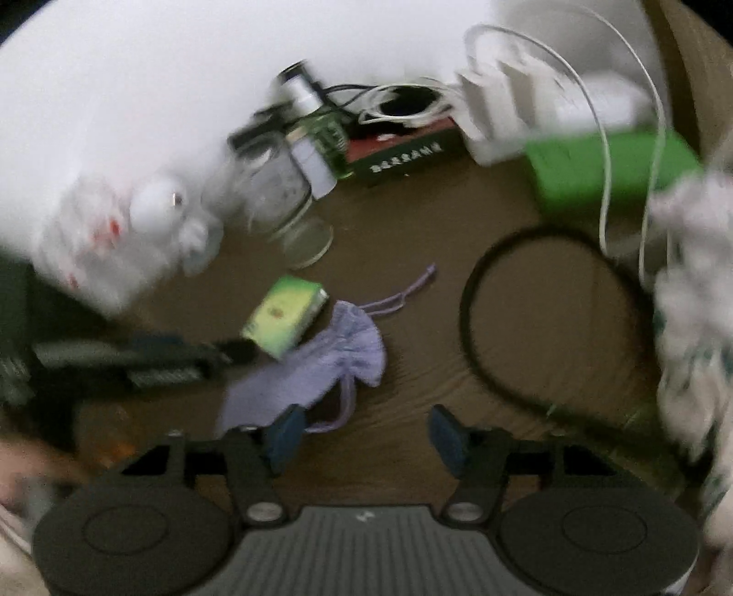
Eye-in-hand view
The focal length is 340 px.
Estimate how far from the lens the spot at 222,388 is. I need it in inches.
11.2 inches.
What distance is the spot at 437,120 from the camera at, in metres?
0.273 metres.
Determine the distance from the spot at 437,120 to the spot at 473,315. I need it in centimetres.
19.8 centimetres.
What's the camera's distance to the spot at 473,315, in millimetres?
211 millimetres.
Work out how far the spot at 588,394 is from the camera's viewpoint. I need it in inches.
6.2 inches.
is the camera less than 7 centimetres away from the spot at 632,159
No.
